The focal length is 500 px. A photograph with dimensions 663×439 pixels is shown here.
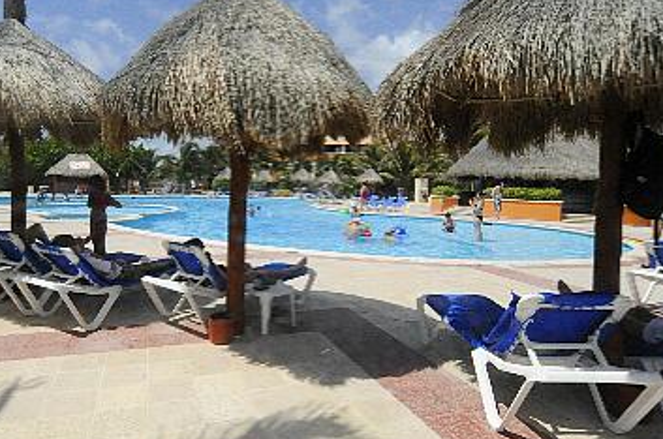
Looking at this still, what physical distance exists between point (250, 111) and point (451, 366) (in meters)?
2.85

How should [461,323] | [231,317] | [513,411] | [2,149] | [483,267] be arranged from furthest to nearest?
[2,149] → [483,267] → [231,317] → [461,323] → [513,411]

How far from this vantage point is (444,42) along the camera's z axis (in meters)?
4.25

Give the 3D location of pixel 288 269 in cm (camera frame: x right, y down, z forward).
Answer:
(-55, 59, 604)

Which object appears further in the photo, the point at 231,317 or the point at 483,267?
the point at 483,267

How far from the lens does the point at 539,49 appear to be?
3515 millimetres

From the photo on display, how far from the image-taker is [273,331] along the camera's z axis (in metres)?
5.34

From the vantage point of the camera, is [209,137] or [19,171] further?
[19,171]

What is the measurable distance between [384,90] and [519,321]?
7.45 ft

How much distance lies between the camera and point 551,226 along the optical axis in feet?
65.4

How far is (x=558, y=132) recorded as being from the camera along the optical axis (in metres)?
6.29

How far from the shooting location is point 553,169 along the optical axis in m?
24.7

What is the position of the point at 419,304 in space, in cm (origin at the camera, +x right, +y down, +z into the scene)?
(83, 81, 496)

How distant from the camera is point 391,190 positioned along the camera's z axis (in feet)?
120

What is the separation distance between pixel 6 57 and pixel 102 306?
3.50 metres

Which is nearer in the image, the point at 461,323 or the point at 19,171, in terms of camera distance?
the point at 461,323

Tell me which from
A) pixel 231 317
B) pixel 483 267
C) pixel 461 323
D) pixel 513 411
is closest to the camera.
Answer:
pixel 513 411

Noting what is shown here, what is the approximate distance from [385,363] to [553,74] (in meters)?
2.74

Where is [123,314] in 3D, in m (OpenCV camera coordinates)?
(-2.46, 1.11, 5.74)

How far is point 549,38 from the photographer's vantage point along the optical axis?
11.5 ft

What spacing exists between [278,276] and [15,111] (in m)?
3.84

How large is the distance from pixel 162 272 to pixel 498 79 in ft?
14.5

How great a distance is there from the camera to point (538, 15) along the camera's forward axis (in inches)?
143
